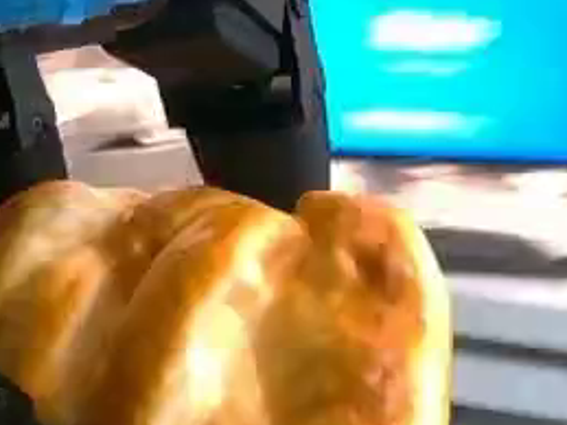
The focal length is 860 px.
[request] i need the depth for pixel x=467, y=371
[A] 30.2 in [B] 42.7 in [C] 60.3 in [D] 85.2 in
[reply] [B] 42.7 in
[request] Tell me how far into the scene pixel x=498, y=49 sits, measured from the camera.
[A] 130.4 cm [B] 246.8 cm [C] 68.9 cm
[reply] [A] 130.4 cm
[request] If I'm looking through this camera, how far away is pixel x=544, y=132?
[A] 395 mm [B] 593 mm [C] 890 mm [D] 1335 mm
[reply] [D] 1335 mm
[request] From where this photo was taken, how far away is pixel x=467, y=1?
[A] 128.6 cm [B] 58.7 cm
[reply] [A] 128.6 cm
